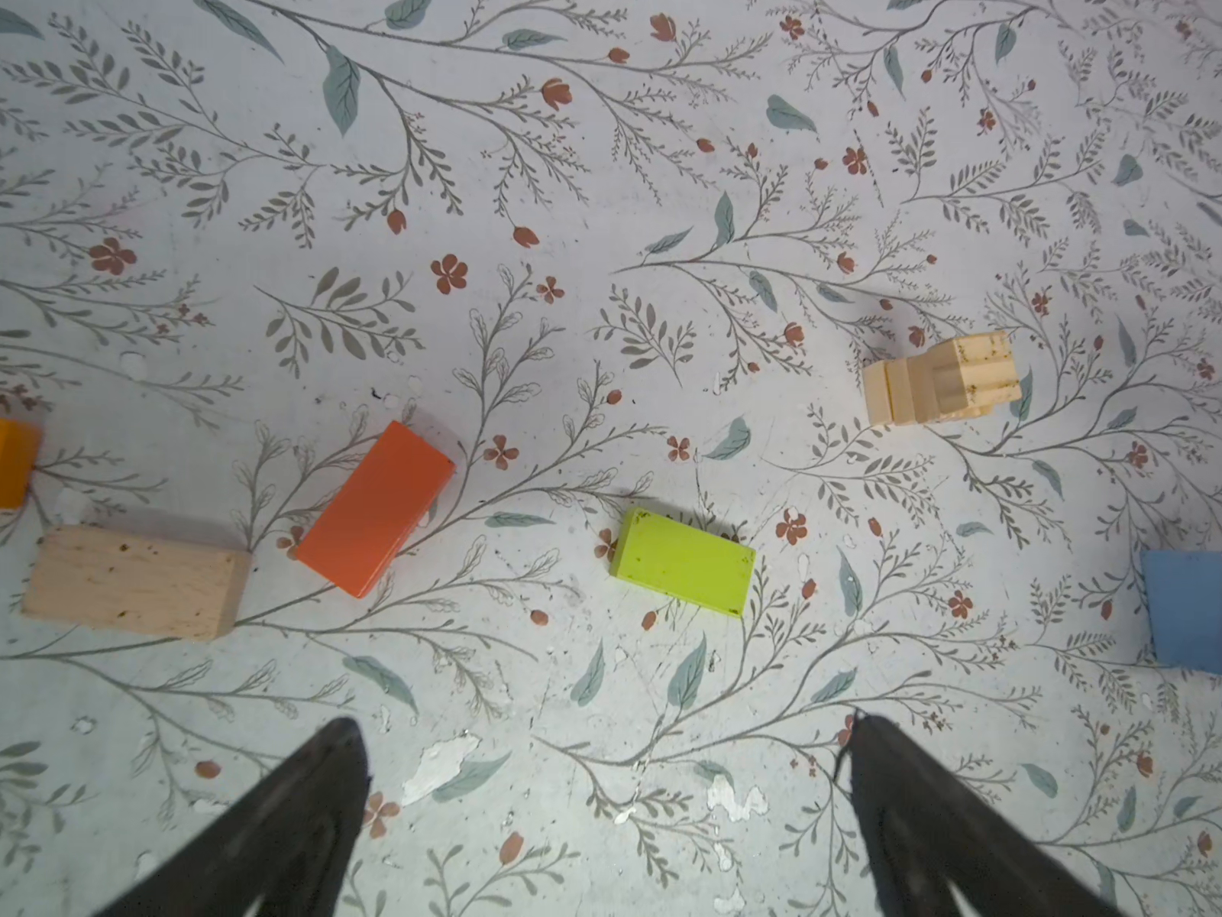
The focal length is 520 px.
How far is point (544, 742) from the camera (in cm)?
21.8
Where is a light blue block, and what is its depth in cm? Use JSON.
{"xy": [1188, 606], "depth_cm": 28.6}
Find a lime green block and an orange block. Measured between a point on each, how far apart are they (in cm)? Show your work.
Lime green block: at (674, 558), depth ≈ 22.6 cm
Orange block: at (359, 533), depth ≈ 19.9 cm
Gap in the image plane ≈ 12.4 cm
Depth gap = 22.6 - 19.9 = 2.7 cm
Distance = √(gap in the image plane² + depth gap²) = √(12.4² + 2.7²) = 12.7 cm
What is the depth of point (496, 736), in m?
0.214
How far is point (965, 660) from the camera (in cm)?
27.1
